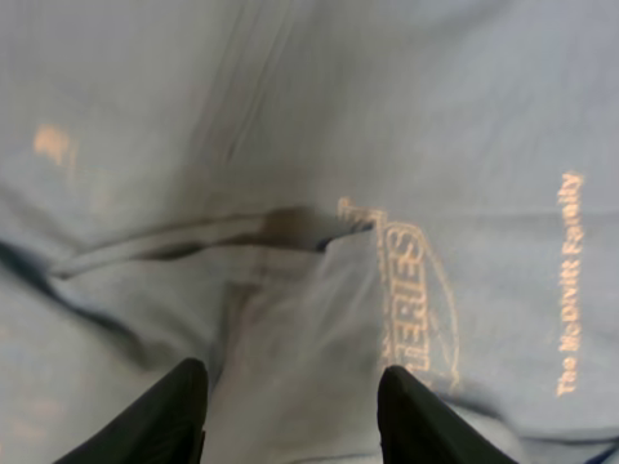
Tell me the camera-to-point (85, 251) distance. 17.6 cm
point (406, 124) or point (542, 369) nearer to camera point (406, 124)
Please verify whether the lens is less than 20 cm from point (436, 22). yep
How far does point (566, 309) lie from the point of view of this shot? 17.6 cm
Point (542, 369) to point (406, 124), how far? 12.2 cm
